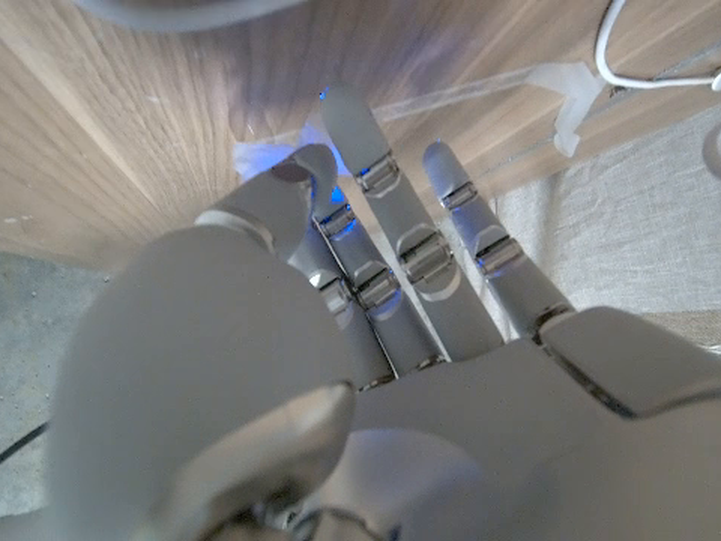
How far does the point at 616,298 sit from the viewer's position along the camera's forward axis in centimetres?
54.9

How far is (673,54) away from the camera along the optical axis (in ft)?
0.689

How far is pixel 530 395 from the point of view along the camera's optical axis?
60 millimetres

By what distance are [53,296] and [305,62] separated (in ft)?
2.786

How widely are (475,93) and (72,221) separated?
0.277 meters

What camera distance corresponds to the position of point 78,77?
11.4 cm

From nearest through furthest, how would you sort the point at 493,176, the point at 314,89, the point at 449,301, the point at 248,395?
the point at 248,395
the point at 449,301
the point at 314,89
the point at 493,176

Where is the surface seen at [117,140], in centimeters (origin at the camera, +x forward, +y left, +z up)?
(15.6, 10.5, 5.2)

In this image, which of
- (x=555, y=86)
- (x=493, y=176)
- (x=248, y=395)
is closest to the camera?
(x=248, y=395)

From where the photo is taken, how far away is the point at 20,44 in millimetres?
98

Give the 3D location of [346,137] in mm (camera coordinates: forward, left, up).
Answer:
(116, 4, 42)

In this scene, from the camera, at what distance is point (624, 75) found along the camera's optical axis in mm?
221

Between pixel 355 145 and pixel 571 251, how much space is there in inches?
25.32

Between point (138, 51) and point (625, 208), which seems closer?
point (138, 51)

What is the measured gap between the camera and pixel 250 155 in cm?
20.1

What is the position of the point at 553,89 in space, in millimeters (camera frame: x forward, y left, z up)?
(204, -122, 105)

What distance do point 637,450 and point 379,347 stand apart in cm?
7.4

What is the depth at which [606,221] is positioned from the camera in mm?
544

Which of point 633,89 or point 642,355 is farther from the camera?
point 633,89

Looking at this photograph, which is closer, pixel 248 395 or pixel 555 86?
pixel 248 395

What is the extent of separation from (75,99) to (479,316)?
15.2 centimetres

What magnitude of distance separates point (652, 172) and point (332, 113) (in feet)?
1.881

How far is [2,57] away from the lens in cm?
10.1
